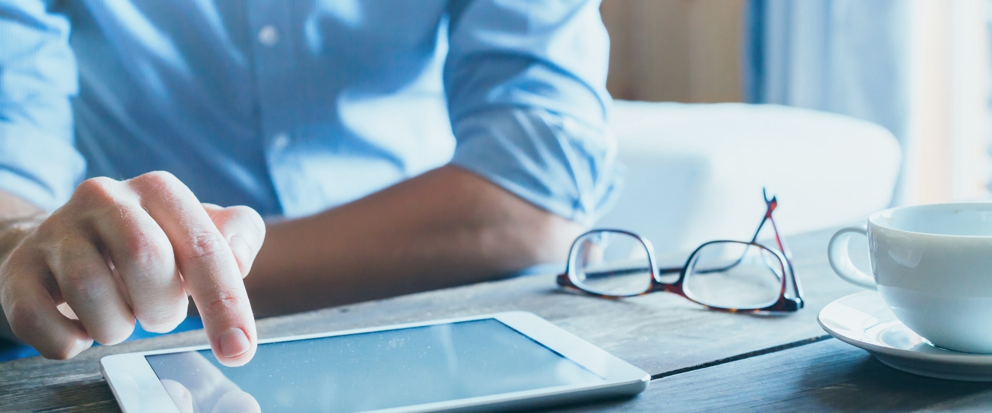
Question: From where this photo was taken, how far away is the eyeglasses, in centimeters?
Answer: ~70.0 cm

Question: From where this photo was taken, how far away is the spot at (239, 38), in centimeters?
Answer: ~94.1 cm

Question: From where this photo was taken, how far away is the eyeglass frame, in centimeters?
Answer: ~66.9 cm

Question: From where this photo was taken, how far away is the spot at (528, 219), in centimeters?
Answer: ~90.2 cm

